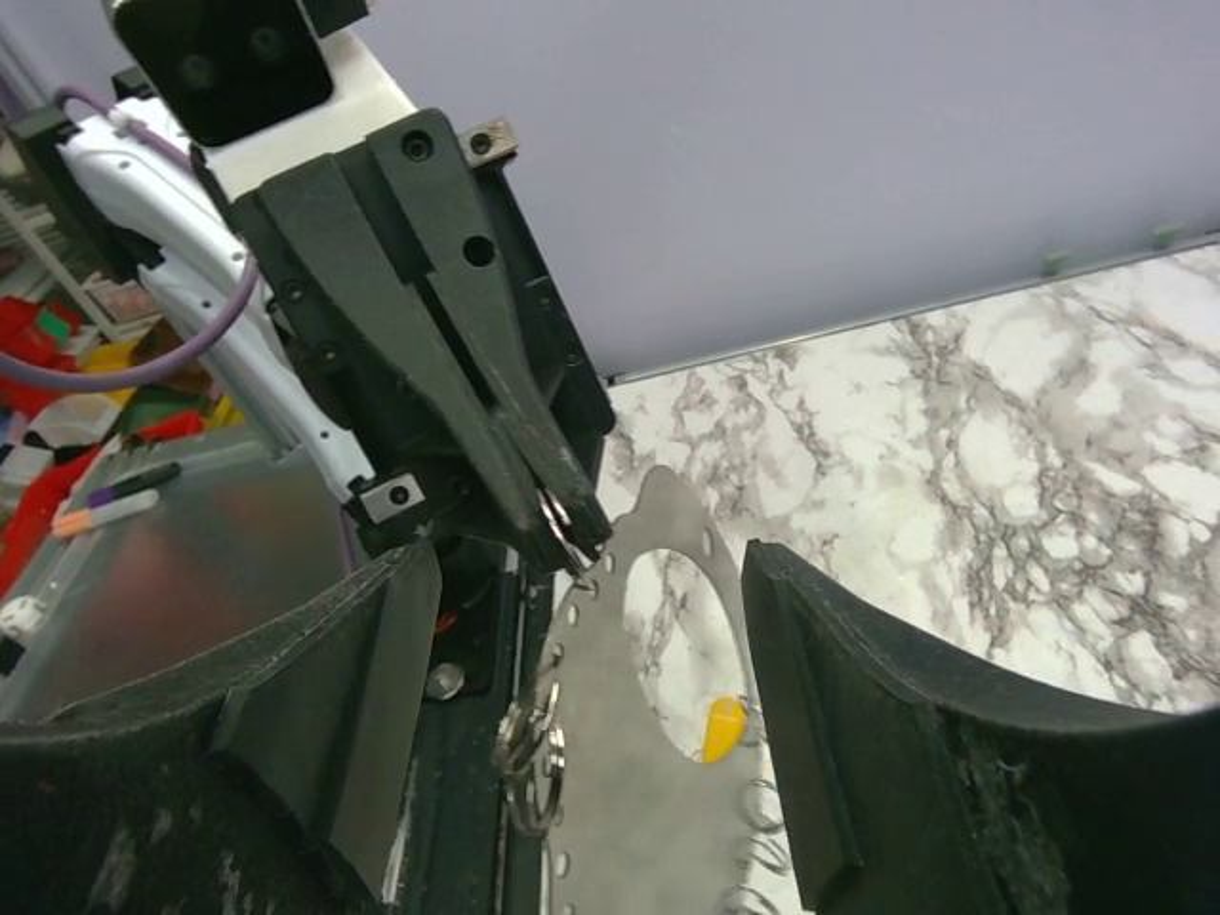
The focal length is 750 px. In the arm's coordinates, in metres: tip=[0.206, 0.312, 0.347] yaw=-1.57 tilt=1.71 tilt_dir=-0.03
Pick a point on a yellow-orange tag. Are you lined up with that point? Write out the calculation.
Yellow-orange tag: pixel (727, 719)
Spot straight below the gripper: (586, 560)
Offset right in the image: about -0.002 m
Offset up in the image: about 0.135 m (as if seen from straight overhead; perspective puts the point's pixel below the landing spot)
Image right, in the arm's axes = (cos(yaw), sin(yaw)) = (cos(-1.57), sin(-1.57)) = (0.001, -1.000)
Image up, in the arm's axes = (-sin(yaw), cos(yaw)) = (1.000, 0.001)
Move = offset right * image right + offset up * image up = -0.002 * (0.001, -1.000) + 0.135 * (1.000, 0.001) = (0.135, 0.002) m
Target = tip + move = (0.206, 0.312) + (0.135, 0.002) = (0.341, 0.314) m
Distance to move = sqrt(0.135^2 + 0.002^2) = 0.135 m
Lined up (within 0.02 m)? 0.135 >= 0.02, so no
